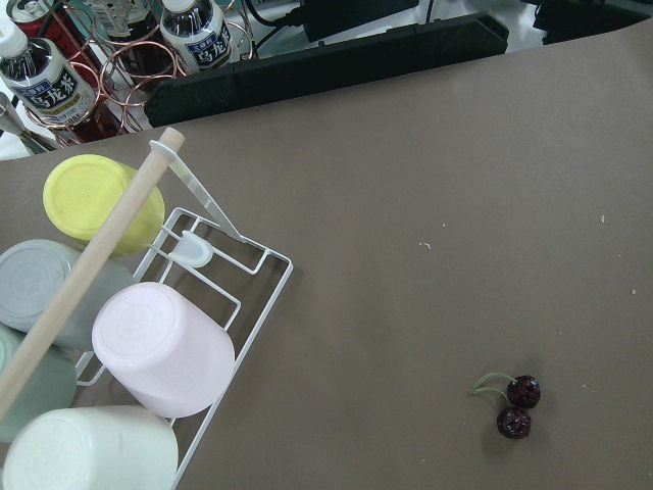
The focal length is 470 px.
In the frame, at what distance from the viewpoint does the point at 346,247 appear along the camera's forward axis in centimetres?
44.5

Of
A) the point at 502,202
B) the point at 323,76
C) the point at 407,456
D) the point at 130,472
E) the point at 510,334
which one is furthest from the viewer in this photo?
the point at 323,76

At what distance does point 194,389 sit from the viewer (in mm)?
303

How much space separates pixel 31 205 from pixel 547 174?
0.513 metres

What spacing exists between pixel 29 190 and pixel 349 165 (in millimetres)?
330

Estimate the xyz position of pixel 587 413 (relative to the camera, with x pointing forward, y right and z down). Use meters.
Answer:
(0.384, 0.211, 0.135)

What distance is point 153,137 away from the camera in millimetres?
501

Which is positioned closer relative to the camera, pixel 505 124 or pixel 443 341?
pixel 443 341

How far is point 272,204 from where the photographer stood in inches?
18.27

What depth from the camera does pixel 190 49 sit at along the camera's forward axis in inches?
18.23

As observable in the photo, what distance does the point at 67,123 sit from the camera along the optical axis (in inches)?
19.88

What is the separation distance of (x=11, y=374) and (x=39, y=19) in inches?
16.12

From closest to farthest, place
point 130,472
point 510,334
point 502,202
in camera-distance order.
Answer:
point 130,472, point 510,334, point 502,202

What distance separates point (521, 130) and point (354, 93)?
6.82 inches

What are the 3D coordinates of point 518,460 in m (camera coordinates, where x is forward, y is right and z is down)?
(0.377, 0.153, 0.170)

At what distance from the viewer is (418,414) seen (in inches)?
15.47

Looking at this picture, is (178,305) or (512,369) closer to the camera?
(178,305)

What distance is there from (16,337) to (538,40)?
0.646 m

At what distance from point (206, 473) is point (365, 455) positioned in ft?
0.431

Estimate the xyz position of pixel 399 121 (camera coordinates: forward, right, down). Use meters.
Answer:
(0.485, 0.074, -0.128)

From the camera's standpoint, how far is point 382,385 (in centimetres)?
40.2

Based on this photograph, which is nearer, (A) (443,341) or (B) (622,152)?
(A) (443,341)

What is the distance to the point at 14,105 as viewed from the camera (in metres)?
0.546
